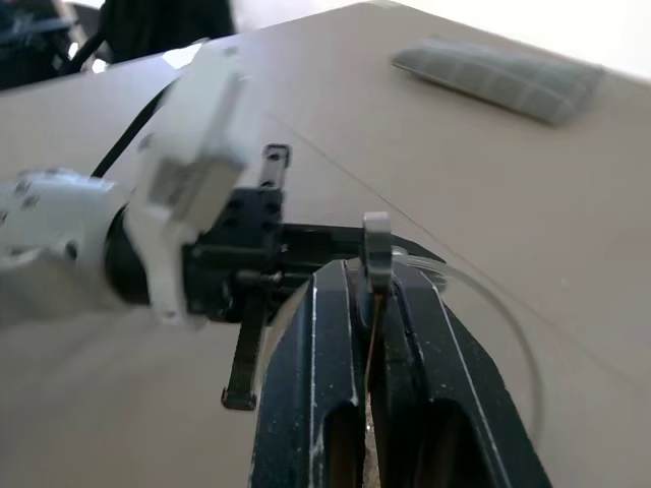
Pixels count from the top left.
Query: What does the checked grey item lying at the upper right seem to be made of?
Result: It seems to be made of fabric.
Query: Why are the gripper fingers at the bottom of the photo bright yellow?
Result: They aren't yellow; the fingers at the bottom are black.
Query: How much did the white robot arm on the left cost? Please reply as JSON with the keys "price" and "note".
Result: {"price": null, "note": "The photo can't show what the arm cost."}
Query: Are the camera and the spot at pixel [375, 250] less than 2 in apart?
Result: no
